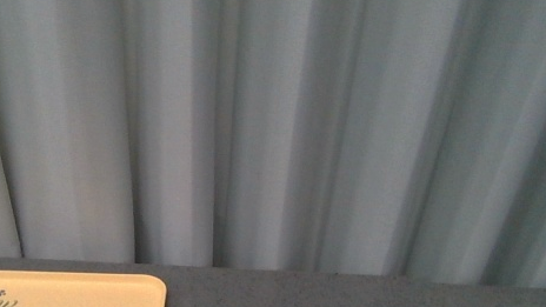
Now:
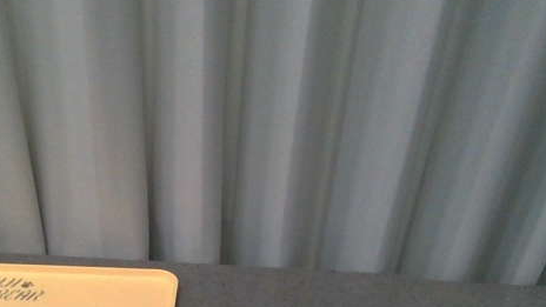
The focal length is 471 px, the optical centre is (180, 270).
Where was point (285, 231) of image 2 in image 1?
[283, 230]
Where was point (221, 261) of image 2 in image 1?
[214, 263]
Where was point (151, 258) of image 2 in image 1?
[137, 260]
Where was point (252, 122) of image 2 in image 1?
[247, 111]
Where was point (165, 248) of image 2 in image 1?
[152, 249]
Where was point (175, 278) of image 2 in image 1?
[163, 284]
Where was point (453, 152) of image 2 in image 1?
[469, 143]
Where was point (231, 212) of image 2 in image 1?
[224, 210]
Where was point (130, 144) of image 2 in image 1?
[110, 135]
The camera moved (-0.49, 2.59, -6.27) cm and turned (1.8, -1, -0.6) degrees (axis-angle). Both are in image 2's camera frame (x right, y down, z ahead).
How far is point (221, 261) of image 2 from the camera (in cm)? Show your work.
Match in image 1: (214, 263)
Lens distortion: small
Without the rotation = (214, 263) rotated by (-1.8, 1, 0.6) degrees = (222, 278)
Disparity in y = 278 − 261 = 17 px
Pixels from centre = 278 − 270 = 8 px
Depth = (focal length × move down − pixels from centre × move ahead) / disparity = (471 × 2.59 − 8 × (-6.27)) / 17 = (1219.89 − (-50.16)) / 17 = 1270.05 / 17 = 74.7 cm
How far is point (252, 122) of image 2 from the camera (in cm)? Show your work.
Match in image 1: (247, 111)
Lens distortion: small
Without the rotation = (247, 111) rotated by (-1.8, 1, 0.6) degrees = (256, 128)
Disparity in y = 128 − 122 = 6 px, too small to triangulate
Depth ≈ 64.0 cm
